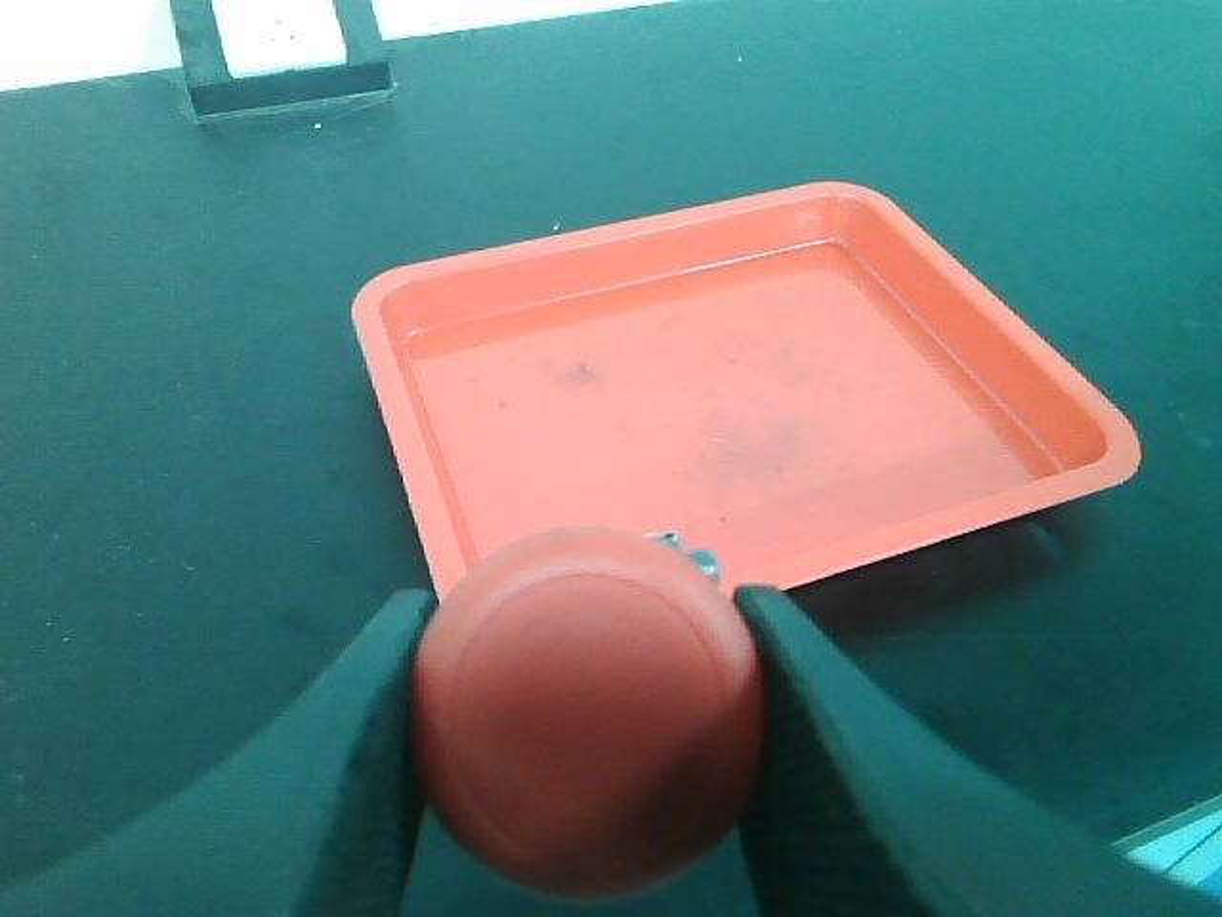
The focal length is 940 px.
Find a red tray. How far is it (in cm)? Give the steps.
Location: (770, 377)
Endpoints: (400, 465), (1038, 337)
Size in the image = √((1038 − 400)² + (465 − 337)²) = 651 px
Physical size ≈ 32.9 cm
Depth = focal length × physical size ÷ size in the image = 940 × 32.9 ÷ 651 = 47.5 cm
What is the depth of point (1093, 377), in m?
0.520
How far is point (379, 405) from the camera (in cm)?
49.7
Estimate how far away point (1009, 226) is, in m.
0.623
